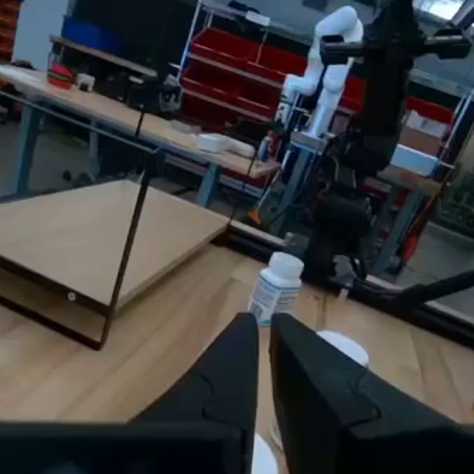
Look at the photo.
1. What forward advance puts the fingertips level with the white-capped medicine bottle at (276, 290)?
Roughly 40.4 centimetres ahead of the tips.
2. Would lining up on the white cap at (286, 263) mean heading right? (Y/N)
Y
3. Where is the white-capped medicine bottle at (276, 290) left-right relative to the gripper fingers, and how far?
4.6 centimetres right to line up with the white-capped medicine bottle at (276, 290).
4. How far away along the pointing direction is the white cap at (286, 263) from the gripper fingertips?
Still 41.8 centimetres.
